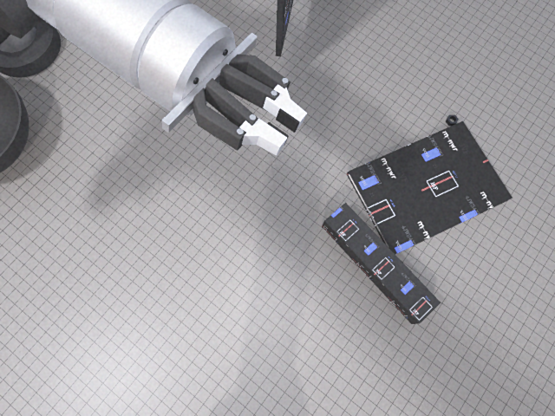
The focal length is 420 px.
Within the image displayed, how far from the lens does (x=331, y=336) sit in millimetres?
591

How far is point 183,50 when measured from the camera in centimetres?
27.1

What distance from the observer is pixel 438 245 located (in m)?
0.631

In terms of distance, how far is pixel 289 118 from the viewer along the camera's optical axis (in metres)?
0.302

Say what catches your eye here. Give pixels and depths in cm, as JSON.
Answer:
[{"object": "book", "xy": [427, 187], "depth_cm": 64.3}, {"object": "box", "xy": [381, 264], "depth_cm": 58.5}]

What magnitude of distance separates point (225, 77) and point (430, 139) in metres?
0.456

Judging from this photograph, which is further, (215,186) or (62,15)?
(215,186)

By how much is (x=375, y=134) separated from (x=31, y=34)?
1.868 ft

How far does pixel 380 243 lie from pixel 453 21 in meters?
0.443

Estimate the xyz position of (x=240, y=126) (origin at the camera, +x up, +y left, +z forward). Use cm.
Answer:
(5.9, 2.6, 30.1)

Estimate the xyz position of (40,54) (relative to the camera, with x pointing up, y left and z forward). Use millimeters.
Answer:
(245, 377, 670)

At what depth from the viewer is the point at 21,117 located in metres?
0.591

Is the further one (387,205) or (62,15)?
(387,205)

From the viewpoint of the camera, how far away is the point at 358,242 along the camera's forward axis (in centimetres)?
59.3

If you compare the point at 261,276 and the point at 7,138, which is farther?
the point at 7,138

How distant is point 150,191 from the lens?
644mm

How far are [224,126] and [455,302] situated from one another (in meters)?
0.477

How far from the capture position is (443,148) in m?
0.662
